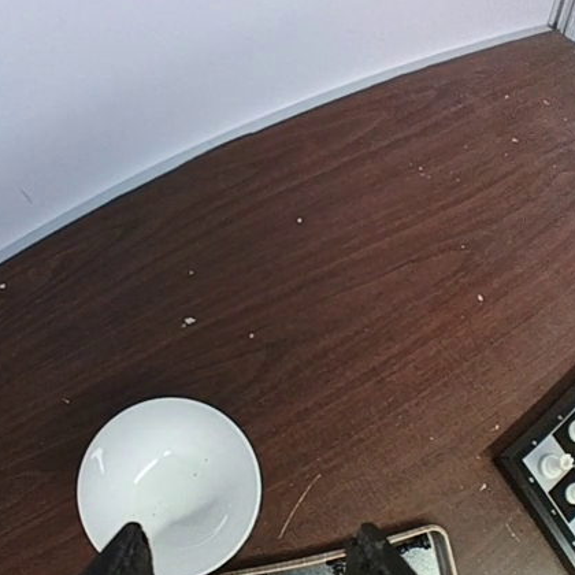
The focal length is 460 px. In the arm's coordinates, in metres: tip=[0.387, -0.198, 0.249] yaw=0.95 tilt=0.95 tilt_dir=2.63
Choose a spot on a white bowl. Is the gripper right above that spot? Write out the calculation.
White bowl: pixel (169, 486)
Spot straight below the gripper: (294, 547)
Offset right in the picture ≈ -0.089 m
Offset up in the picture ≈ 0.043 m
Picture right, in the arm's axes = (cos(yaw), sin(yaw)) = (cos(0.95), sin(0.95)) = (0.582, 0.813)
Picture up, in the arm's axes = (-sin(yaw), cos(yaw)) = (-0.813, 0.582)
Move = offset right * picture right + offset up * picture up = -0.089 * (0.582, 0.813) + 0.043 * (-0.813, 0.582) = (-0.087, -0.047) m
New position = tip + move = (0.387, -0.198) + (-0.087, -0.047) = (0.300, -0.245) m
Distance to move = sqrt((-0.087)^2 + (-0.047)^2) = 0.099 m
Lined up (within 0.02 m)? 0.099 >= 0.02, so no
